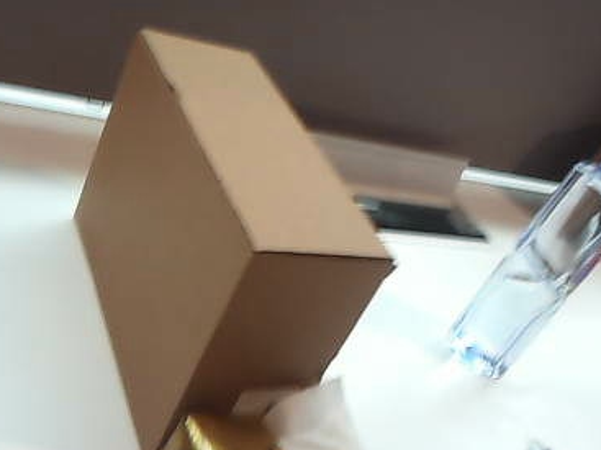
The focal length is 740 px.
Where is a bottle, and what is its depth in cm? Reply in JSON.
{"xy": [596, 203], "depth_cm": 59.0}
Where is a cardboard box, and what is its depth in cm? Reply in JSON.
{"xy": [236, 257], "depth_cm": 36.9}
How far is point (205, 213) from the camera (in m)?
0.41
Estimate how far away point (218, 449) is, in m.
0.39
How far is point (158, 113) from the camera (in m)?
0.48
